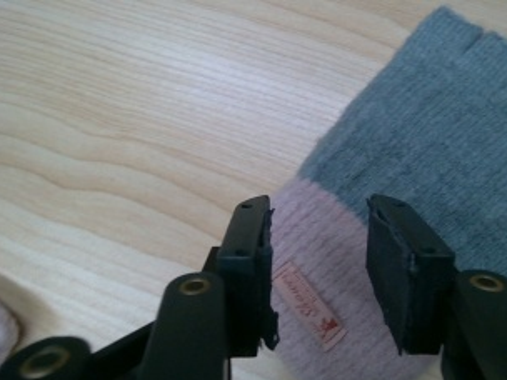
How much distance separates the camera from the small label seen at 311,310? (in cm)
Depth: 12.3 centimetres.
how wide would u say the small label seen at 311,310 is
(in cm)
Looks like 1.0 centimetres.
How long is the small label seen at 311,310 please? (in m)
Looks like 0.031 metres.
